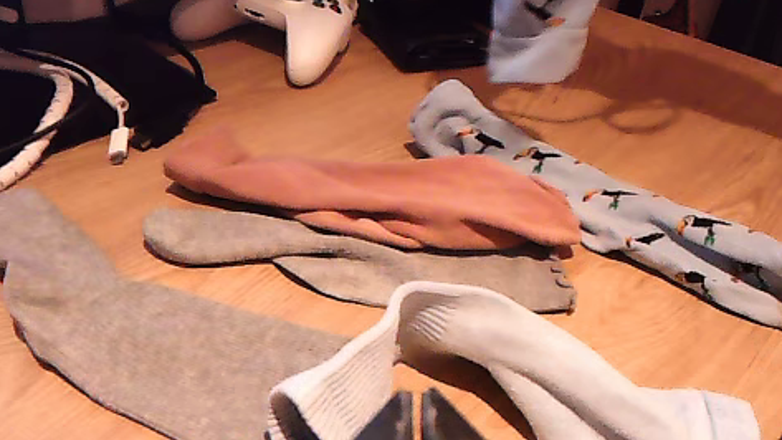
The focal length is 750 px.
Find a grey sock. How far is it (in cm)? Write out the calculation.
Pixel: (356, 270)
Endpoints: (147, 240), (573, 289)
Apparent span = sqrt((573 - 147)^2 + (289 - 240)^2) = 429 px
Actual span: about 23.7 cm
Distance = focal length * actual span / apparent span = 750 * 23.7 / 429 = 41.4 cm
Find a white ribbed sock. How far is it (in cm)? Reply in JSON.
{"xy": [599, 424], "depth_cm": 31.6}
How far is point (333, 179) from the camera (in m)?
0.445
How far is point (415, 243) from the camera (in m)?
0.429
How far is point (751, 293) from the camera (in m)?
0.417
